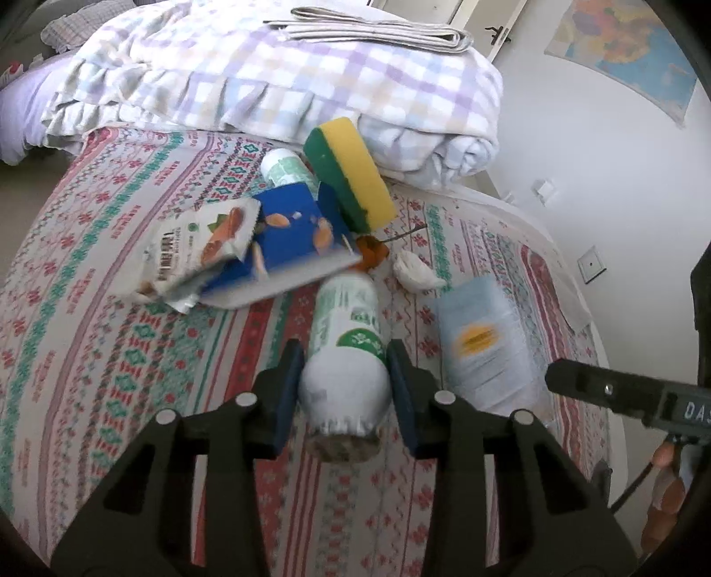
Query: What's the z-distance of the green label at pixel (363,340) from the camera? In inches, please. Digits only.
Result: 4.2
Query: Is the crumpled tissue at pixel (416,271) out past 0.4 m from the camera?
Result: nope
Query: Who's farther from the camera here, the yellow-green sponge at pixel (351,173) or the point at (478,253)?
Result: point at (478,253)
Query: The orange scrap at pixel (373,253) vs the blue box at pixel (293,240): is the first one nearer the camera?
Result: nope
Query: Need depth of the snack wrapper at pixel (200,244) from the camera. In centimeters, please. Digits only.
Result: 15.7
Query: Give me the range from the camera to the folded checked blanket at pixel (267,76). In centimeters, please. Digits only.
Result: 20.0
